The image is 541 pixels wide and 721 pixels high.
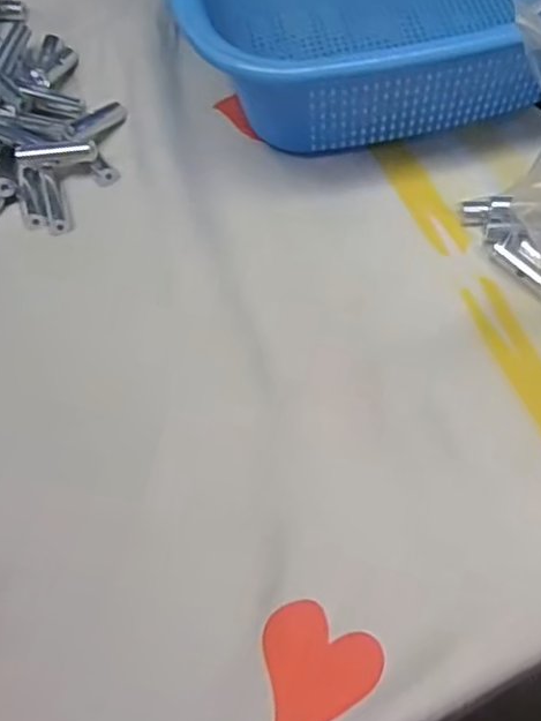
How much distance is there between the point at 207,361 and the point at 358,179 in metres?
0.118

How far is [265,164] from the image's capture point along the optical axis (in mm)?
364

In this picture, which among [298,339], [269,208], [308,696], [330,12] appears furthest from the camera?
[330,12]

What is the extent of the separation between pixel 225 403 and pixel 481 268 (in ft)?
0.419

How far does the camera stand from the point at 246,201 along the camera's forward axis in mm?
351

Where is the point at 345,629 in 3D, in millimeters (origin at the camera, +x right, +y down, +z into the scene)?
(28, 97, 273)

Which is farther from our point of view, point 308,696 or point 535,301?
point 535,301

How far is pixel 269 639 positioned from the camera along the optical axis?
10.82 inches

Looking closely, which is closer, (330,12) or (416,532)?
(416,532)

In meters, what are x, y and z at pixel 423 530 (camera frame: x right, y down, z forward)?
(0.059, 0.064, 0.283)

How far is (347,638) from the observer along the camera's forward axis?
0.272 m

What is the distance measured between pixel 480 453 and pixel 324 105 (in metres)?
0.166

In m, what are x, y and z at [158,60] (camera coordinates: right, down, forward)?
(-0.057, -0.156, 0.399)

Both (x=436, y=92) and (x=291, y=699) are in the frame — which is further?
(x=436, y=92)

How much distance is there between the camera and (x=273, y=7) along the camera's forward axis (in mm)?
397

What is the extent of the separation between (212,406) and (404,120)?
0.164m

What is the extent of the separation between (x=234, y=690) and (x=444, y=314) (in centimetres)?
16.9

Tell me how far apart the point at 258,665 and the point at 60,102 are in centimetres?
28.9

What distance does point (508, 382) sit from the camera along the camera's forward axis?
0.304m

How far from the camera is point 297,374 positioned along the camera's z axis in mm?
309

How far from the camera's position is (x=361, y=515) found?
288mm

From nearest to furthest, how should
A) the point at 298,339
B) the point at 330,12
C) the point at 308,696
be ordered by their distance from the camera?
1. the point at 308,696
2. the point at 298,339
3. the point at 330,12

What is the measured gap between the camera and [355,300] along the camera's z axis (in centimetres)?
32.5
